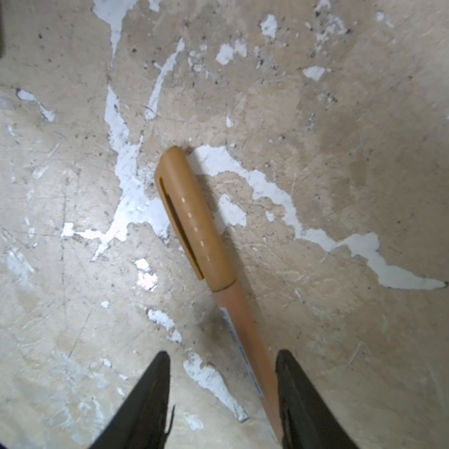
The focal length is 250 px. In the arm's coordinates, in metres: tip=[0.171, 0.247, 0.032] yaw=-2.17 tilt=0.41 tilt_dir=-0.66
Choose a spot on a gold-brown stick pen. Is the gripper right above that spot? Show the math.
Gold-brown stick pen: at (248, 331)
Going straight down, the gripper lands at: (220, 335)
Offset right in the image ≈ 0.011 m
Offset up in the image ≈ 0.007 m
Image right, in the arm's axes = (cos(yaw), sin(yaw)) = (cos(-2.17), sin(-2.17)) = (-0.564, -0.826)
Image up, in the arm's axes = (-sin(yaw), cos(yaw)) = (0.826, -0.564)
Move = offset right · image right + offset up · image up = 0.011 · (-0.564, -0.826) + 0.007 · (0.826, -0.564) = (0.000, -0.013) m
New position = tip + move = (0.171, 0.247) + (0.000, -0.013) = (0.171, 0.234) m
Length of the move = √(0.000² + (-0.013)²) = 0.013 m
Lined up (within 0.02 m)? 0.013 < 0.02, so yes
